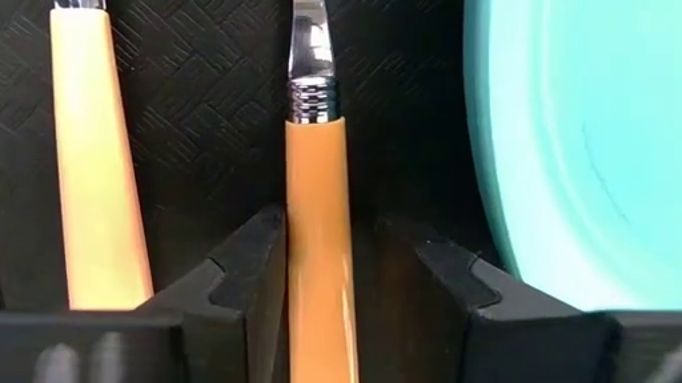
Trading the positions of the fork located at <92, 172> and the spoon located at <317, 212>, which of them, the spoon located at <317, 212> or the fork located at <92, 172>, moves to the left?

The spoon.

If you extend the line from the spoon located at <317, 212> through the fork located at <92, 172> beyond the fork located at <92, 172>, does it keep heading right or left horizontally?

Left.

